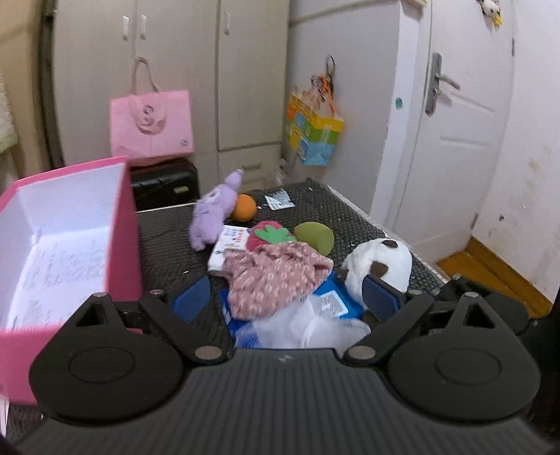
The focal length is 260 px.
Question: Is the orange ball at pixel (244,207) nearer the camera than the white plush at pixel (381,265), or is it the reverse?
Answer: the white plush

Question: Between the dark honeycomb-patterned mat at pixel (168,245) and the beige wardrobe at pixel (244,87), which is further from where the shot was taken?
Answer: the beige wardrobe

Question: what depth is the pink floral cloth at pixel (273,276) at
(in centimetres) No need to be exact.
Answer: 22 cm

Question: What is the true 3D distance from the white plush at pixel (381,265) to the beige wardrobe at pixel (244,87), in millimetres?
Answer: 1077 mm

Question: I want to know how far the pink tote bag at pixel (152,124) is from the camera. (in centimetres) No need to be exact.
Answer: 83 cm

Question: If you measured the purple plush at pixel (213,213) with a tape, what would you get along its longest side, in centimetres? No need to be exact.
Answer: 12 cm

